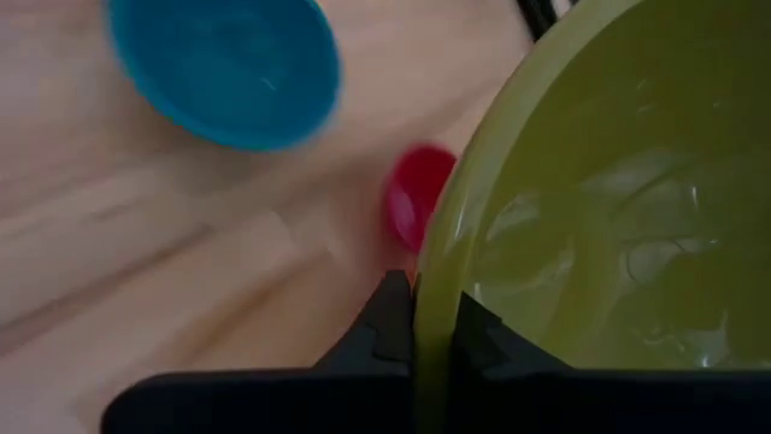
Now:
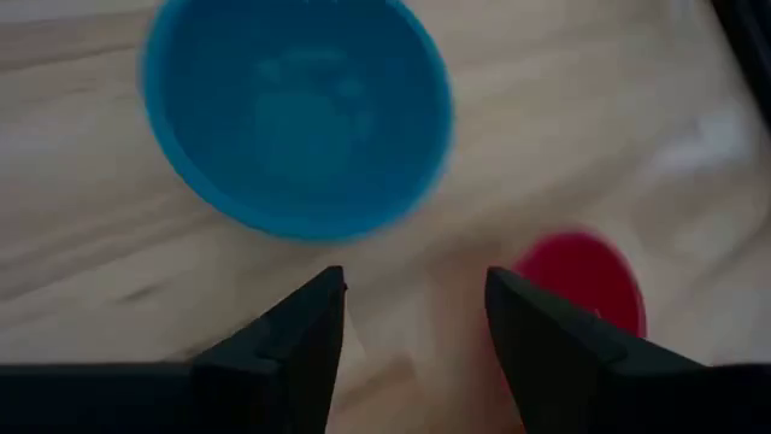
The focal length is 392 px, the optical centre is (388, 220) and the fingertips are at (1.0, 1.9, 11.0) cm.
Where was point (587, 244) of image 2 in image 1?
[432, 153]
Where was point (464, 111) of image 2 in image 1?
[349, 58]
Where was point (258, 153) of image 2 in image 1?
[196, 91]
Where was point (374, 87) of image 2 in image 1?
[280, 41]
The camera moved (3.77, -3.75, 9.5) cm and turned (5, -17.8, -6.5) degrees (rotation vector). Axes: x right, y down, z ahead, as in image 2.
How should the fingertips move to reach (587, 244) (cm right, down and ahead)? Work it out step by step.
Same point in image 1: (432, 153)
Lens distortion: small
With the camera's turn undone = (432, 153) rotated by (-5, 17.8, 6.5) degrees = (569, 197)
Parallax in y = 197 − 244 = -47 px
Pixels from centre = 197 − 220 = -23 px
Depth = (focal length × move down − pixels from centre × move ahead) ÷ parallax = (392 × (-3.75) − (-23) × 9.5) ÷ (-47) = (-1470 − (-218.5)) ÷ (-47) = -1251.5 ÷ (-47) = 26.6 cm
Right of the camera = (x − centre x) × depth ÷ focal length = (587 − 388) × 26.6 ÷ 392 = 13.5 cm
Down from the camera = (y − centre y) × depth ÷ focal length = (244 − 220) × 26.6 ÷ 392 = 1.6 cm
From the fingertips = (right, down, depth) − fingertips = (13.5, 1.6, 26.6) − (1.0, 1.9, 11.0) = (12.5, -0.3, 15.6) cm
If I closed now, would that point be between the fingertips? no
